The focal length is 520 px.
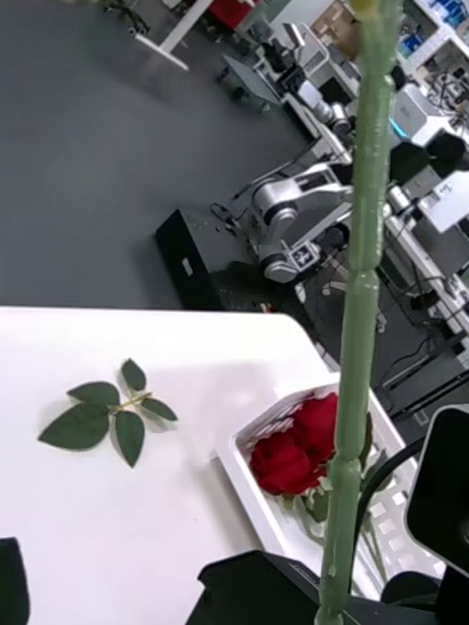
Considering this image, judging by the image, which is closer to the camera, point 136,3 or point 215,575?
point 215,575

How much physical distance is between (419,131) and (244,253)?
0.962 metres

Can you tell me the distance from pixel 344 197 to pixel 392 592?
1.924m

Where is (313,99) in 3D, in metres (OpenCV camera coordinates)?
(0.311, -0.838, 2.007)

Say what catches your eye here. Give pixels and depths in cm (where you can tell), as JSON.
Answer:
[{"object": "red flowers", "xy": [300, 457], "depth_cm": 59.8}, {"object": "green stem", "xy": [359, 308]}, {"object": "loose leaf sprig", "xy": [103, 421], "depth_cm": 52.0}]

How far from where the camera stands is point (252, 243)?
90.14 inches

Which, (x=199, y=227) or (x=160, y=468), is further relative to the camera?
(x=199, y=227)

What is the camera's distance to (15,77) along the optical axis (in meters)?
2.425

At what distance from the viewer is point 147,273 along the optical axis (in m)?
2.190

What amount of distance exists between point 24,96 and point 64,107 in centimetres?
22.7

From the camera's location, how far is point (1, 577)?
0.321 ft

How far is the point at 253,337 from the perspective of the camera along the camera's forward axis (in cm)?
85.2

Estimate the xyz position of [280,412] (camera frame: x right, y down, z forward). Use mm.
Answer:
(55, 119, 624)

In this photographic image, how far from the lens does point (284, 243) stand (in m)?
2.195

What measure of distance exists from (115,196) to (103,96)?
0.922 metres

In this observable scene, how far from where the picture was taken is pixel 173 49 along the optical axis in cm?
452.6

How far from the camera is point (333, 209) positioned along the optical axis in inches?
82.36

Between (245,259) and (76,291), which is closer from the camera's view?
(76,291)
